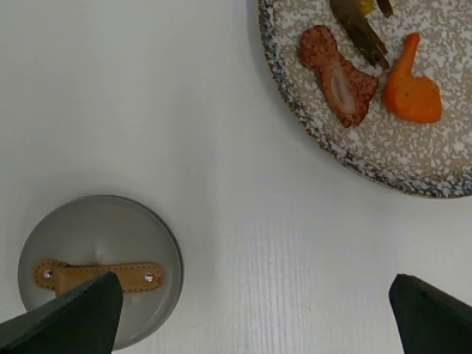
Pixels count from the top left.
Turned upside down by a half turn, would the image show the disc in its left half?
no
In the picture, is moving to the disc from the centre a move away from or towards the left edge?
towards
